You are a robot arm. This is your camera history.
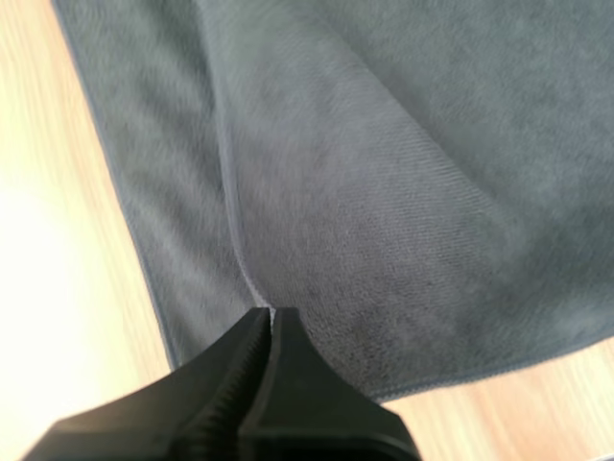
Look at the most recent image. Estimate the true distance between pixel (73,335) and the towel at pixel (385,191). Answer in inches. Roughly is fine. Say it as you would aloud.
seven inches

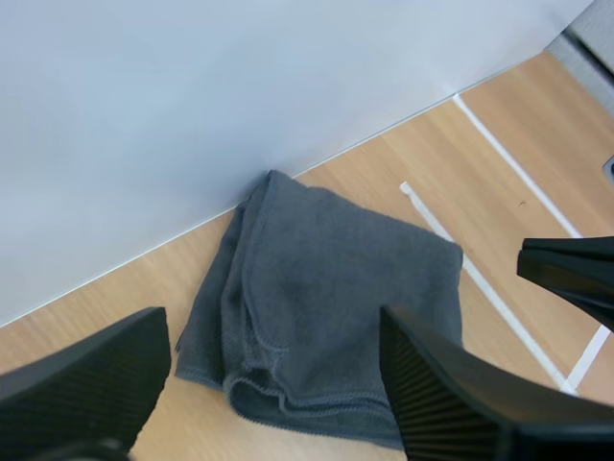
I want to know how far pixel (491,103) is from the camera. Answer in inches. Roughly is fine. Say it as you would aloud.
nineteen inches

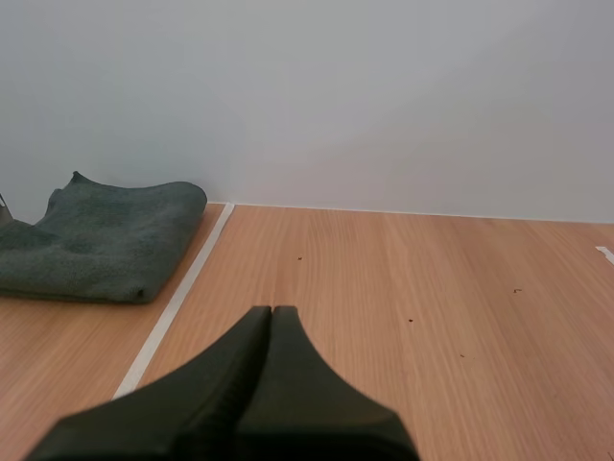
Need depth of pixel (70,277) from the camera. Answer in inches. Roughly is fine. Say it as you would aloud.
thirteen inches

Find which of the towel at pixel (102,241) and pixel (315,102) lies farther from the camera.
pixel (315,102)

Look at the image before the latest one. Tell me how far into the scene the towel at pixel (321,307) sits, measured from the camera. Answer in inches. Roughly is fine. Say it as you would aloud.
eleven inches

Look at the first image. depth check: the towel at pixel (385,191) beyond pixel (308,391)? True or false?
true

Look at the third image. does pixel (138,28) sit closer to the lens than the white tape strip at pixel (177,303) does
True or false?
false

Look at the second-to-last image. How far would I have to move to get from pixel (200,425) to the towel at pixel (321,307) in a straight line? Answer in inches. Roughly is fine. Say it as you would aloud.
four inches

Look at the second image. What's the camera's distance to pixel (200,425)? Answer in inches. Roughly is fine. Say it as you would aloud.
nine inches

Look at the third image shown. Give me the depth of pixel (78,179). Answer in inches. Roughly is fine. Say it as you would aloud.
eighteen inches

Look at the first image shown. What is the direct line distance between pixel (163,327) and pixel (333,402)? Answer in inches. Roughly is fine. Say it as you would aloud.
seven inches

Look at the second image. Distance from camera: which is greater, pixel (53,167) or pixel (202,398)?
pixel (202,398)

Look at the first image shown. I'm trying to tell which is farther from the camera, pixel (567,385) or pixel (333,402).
pixel (567,385)

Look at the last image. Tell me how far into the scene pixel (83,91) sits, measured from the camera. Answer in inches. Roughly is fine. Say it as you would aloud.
seventeen inches

